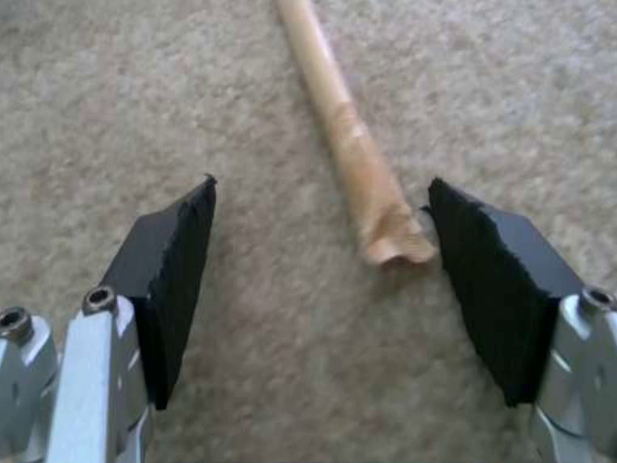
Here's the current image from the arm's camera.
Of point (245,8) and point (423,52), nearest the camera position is point (423,52).
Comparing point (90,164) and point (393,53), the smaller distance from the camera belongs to point (90,164).
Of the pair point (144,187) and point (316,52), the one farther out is point (316,52).
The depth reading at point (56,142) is 16 centimeters.
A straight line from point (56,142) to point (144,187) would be 5 centimeters long.
